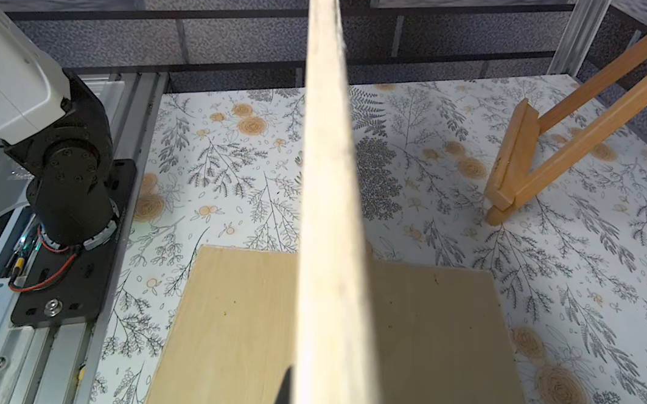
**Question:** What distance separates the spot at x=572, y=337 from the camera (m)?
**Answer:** 0.389 m

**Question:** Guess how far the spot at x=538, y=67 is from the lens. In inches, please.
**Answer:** 30.3 in

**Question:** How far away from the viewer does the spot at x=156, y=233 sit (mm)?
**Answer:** 442 mm

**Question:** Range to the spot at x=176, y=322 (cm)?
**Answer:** 37.2 cm

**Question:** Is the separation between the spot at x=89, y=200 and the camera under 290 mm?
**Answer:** no

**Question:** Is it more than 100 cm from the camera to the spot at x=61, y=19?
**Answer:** no

